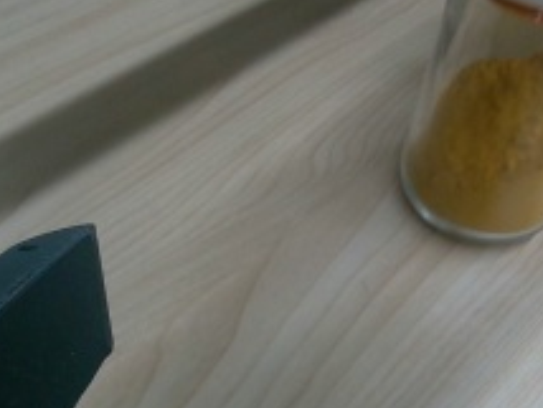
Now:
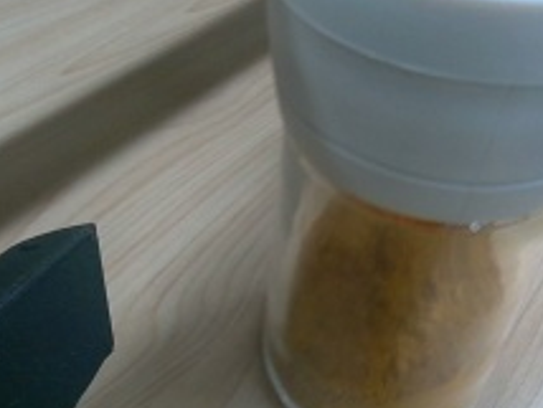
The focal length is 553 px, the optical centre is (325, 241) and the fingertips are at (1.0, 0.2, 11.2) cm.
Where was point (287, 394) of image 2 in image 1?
[420, 199]
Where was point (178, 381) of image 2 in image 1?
[333, 200]
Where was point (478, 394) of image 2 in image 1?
out of view
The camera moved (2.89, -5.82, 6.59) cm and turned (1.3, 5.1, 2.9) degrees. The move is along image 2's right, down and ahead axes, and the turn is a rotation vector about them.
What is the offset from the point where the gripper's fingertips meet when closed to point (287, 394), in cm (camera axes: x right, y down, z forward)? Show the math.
Same point in image 1: (420, 199)
Lens distortion: small
With the camera's turn undone = (420, 199) rotated by (-1.3, -5.1, -2.9) degrees = (368, 209)
Shift in y = 209 - 394 = -185 px
Pixels from centre = 209 - 241 = -32 px
Depth = (focal length * move down - pixels from centre * move ahead) / shift = (553 * (-5.82) - (-32) * 6.59) / (-185) = (-3218.46 - (-210.88)) / (-185) = -3007.58 / (-185) = 16.3 cm
Right of the camera = (x - centre x) * depth / focal length = (287 - 325) * 16.3 / 553 = -1.1 cm
Down from the camera = (y - centre y) * depth / focal length = (394 - 241) * 16.3 / 553 = 4.5 cm
From the fingertips = (right, down, depth) - fingertips = (-1.1, 4.5, 16.3) - (1.0, 0.2, 11.2) = (-2.1, 4.3, 5.1) cm
Between the fingers? no
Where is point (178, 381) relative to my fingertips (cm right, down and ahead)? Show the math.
Same point in image 1: (333, 200)
Lens distortion: small
With the camera's turn undone = (333, 200) rotated by (-1.3, -5.1, -2.9) degrees = (282, 213)
Shift in y = 213 - 381 = -168 px
Pixels from centre = 213 - 241 = -28 px
Depth = (focal length * move down - pixels from centre * move ahead) / shift = (553 * (-5.82) - (-28) * 6.59) / (-168) = (-3218.46 - (-184.52)) / (-168) = -3033.94 / (-168) = 18.1 cm
Right of the camera = (x - centre x) * depth / focal length = (178 - 325) * 18.1 / 553 = -4.8 cm
Down from the camera = (y - centre y) * depth / focal length = (381 - 241) * 18.1 / 553 = 4.6 cm
From the fingertips = (right, down, depth) - fingertips = (-4.8, 4.6, 18.1) - (1.0, 0.2, 11.2) = (-5.8, 4.4, 6.9) cm
Between the fingers? no
